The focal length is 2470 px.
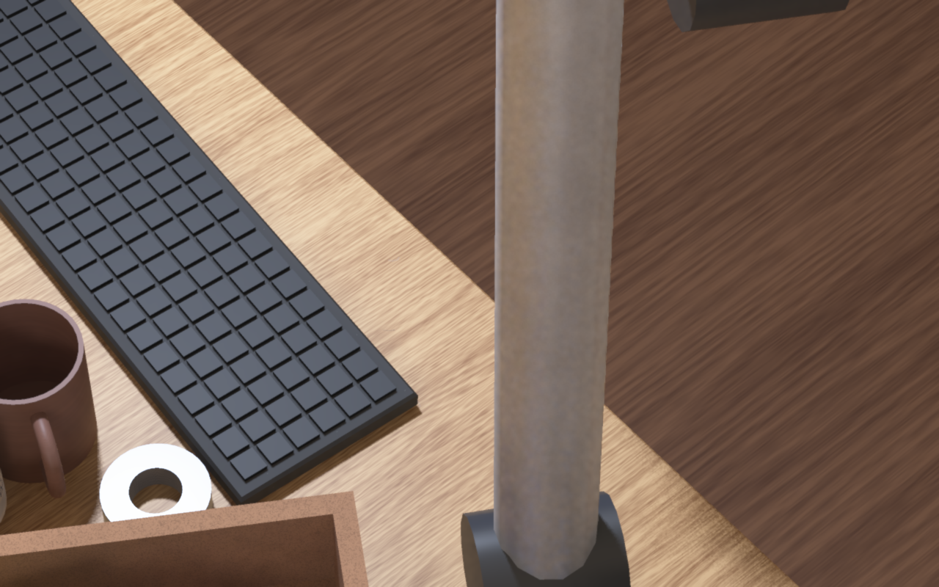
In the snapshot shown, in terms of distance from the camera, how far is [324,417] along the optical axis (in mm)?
1493

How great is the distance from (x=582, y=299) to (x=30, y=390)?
0.482 m

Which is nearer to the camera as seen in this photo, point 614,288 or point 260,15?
point 614,288

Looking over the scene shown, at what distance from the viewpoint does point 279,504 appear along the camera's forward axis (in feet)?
4.558

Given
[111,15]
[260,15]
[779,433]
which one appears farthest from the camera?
[260,15]

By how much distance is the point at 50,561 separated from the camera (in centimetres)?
137.8

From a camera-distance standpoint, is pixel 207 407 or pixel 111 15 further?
pixel 111 15

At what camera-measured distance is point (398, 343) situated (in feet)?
5.077

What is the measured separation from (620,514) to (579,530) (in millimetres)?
204

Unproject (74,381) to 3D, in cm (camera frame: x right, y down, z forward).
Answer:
(-22.8, 5.1, 142.7)

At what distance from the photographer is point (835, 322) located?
2506 millimetres

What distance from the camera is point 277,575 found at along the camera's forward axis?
1432 millimetres

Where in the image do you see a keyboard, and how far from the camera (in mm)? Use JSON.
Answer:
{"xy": [177, 263], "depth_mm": 1561}

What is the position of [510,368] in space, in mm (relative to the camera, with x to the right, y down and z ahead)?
(20, 36, 1199)

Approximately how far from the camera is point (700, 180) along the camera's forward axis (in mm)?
2609

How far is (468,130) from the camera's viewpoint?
2.639 metres

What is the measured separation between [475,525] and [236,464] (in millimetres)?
215

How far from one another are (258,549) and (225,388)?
13.5 cm
